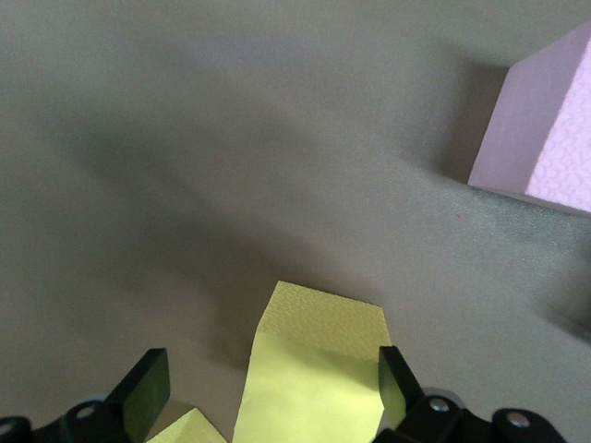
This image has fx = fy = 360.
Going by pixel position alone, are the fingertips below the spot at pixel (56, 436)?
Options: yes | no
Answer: no
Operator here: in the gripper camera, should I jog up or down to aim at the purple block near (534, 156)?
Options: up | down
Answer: up
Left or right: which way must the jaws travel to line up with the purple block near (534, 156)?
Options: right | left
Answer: right
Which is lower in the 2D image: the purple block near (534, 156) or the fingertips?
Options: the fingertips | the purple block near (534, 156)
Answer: the fingertips
